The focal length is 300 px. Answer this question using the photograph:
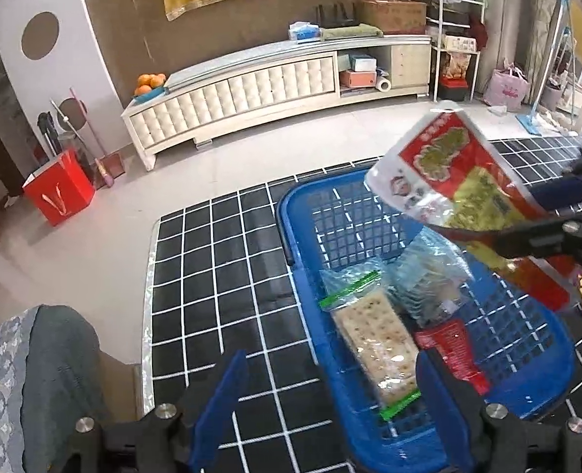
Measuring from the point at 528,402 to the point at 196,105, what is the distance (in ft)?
5.275

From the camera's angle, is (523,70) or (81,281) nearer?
(81,281)

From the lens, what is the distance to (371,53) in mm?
1455

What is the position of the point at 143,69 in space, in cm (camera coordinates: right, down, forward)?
(-90.0, -101.1, 144.6)

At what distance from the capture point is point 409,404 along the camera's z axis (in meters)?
0.241

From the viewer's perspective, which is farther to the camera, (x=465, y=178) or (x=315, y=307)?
(x=315, y=307)

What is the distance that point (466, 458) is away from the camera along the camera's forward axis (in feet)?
0.167

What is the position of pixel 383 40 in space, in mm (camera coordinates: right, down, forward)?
(441, -1055, 1294)

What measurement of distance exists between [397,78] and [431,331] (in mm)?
1644

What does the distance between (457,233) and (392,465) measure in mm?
128

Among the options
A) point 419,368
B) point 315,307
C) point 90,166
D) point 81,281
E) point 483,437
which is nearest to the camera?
point 483,437

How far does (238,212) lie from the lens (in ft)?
1.539

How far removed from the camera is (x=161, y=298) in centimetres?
38.6

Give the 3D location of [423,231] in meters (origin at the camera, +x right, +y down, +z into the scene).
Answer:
(0.129, -0.007, 0.276)

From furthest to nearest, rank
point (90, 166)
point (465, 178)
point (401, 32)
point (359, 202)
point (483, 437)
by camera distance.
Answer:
point (90, 166), point (401, 32), point (359, 202), point (465, 178), point (483, 437)

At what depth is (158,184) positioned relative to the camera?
143.5 cm

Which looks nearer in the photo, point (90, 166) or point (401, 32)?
point (401, 32)

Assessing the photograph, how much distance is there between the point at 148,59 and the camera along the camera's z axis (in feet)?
4.621

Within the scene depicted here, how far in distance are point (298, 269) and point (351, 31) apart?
1.550m

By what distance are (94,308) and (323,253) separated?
1096 mm

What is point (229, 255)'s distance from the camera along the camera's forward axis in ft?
1.355

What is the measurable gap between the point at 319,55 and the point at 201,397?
1.588 metres

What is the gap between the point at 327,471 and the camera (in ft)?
0.700
